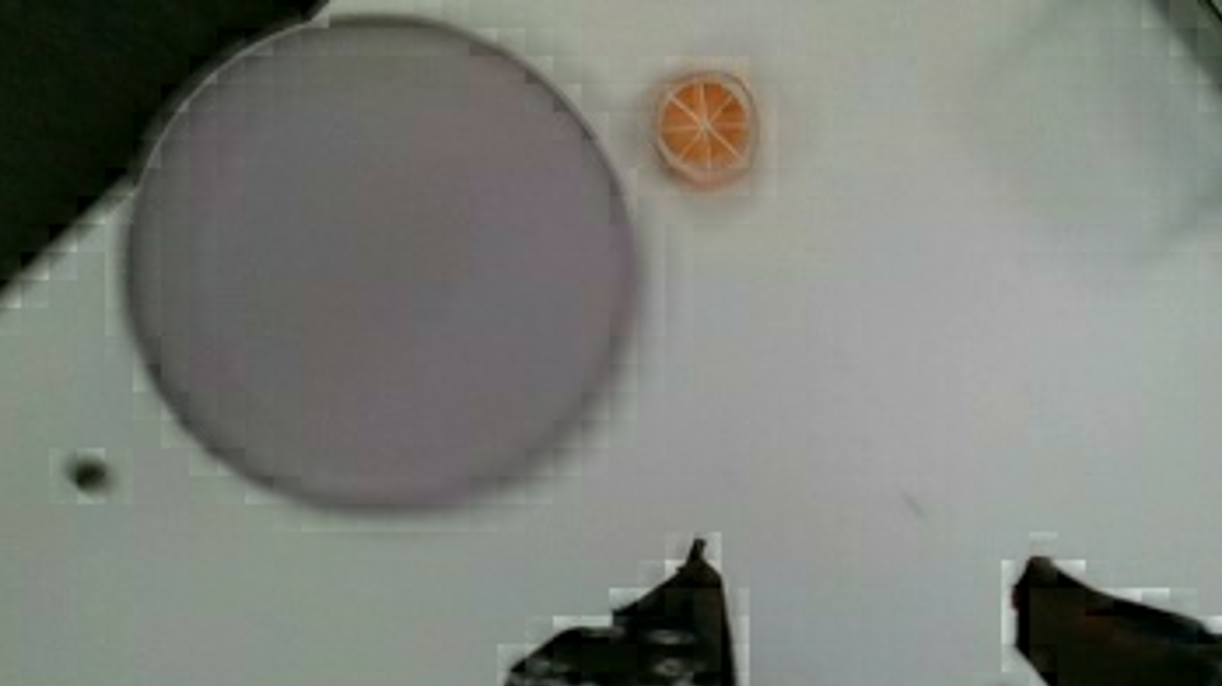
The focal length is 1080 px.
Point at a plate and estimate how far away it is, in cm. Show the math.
Pixel: (379, 264)
Edge pixels: (199, 87), (558, 446)
Span in pixels = √((558 − 199)² + (446 − 87)²) = 508 px
Physical span ≈ 24.3 cm
Distance = focal length × physical span / span in pixels = 1080 × 24.3 / 508 = 51.7 cm
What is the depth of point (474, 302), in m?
0.529
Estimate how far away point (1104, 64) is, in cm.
55.4
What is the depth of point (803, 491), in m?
0.545
